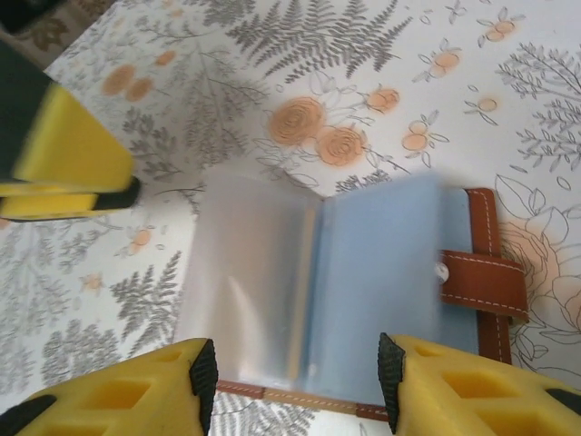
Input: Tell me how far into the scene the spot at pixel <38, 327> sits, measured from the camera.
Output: Maybe 23.9 centimetres.
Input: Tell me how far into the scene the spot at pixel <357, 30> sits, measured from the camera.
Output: Maybe 25.3 centimetres.
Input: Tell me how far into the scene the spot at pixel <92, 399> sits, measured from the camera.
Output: Maybe 6.3 centimetres.
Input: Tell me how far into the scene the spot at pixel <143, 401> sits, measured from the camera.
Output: Maybe 6.1 centimetres.
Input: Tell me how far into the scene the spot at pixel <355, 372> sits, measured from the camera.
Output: Maybe 14.5 centimetres.
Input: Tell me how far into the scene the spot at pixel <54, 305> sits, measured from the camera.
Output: Maybe 24.3 centimetres.
